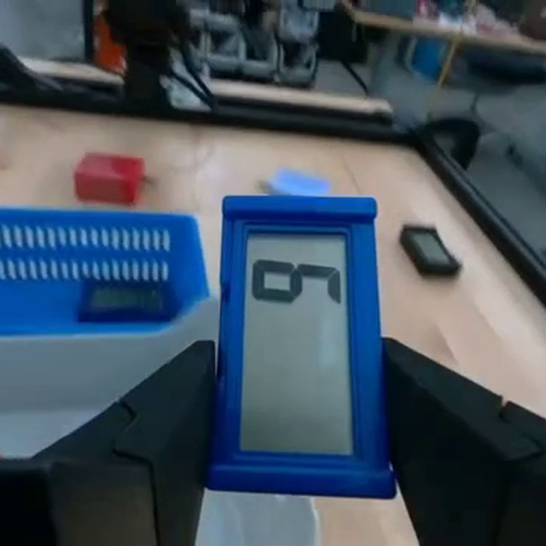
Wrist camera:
Comparing the grey display seen at (294,323) with the red pronged block seen at (109,175), which is smaller in real life? the grey display
To end up at the red pronged block seen at (109,175), does the grey display seen at (294,323) have to move farther from the camera or closer to it? farther
Please state whether the red pronged block seen at (109,175) is down or up from the grey display seen at (294,323) in the image frame. up
in the frame, does the red pronged block seen at (109,175) sit left or right of the grey display seen at (294,323)? left
